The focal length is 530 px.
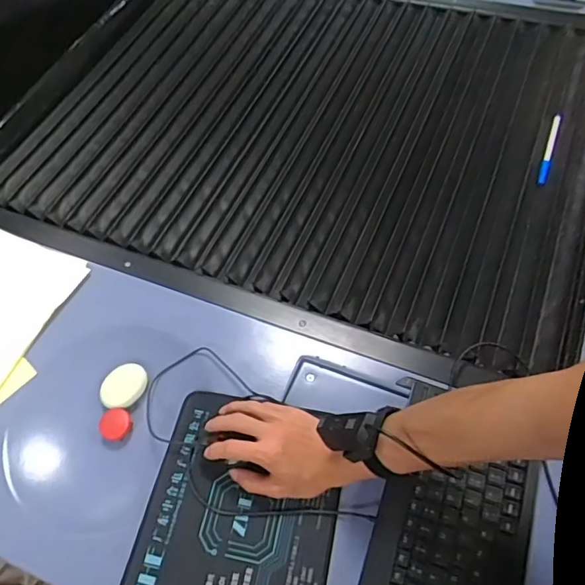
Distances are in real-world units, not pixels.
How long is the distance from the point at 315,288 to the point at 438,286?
0.165 metres

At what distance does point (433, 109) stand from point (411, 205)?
221mm

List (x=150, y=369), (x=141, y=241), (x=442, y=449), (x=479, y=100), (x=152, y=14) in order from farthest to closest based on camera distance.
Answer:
(x=152, y=14), (x=479, y=100), (x=141, y=241), (x=150, y=369), (x=442, y=449)

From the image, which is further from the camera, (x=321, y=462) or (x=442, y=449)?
(x=321, y=462)

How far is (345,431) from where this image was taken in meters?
0.488

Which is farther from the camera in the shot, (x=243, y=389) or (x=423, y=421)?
(x=243, y=389)

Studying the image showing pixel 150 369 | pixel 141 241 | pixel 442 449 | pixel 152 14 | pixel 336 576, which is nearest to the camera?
pixel 442 449

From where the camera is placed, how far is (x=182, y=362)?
0.689 meters

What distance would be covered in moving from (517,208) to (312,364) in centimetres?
39.2

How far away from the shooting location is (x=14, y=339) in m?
0.726

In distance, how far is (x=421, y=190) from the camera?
815 millimetres

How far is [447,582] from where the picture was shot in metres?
0.505

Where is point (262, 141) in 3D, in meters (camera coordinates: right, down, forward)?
(-0.051, -0.256, 0.899)

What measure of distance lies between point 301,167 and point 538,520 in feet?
1.966

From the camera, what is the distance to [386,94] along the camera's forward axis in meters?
0.955

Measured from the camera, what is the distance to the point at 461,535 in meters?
0.524

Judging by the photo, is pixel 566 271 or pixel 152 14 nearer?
pixel 566 271

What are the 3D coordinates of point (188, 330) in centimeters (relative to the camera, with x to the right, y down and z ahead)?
(-13.9, 5.1, 70.7)

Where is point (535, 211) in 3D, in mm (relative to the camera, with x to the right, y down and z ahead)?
(356, -119, 777)

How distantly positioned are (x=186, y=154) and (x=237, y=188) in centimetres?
12.8

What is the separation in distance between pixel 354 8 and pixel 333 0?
0.046 meters

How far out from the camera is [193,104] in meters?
0.959

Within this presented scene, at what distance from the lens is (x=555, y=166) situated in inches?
32.21
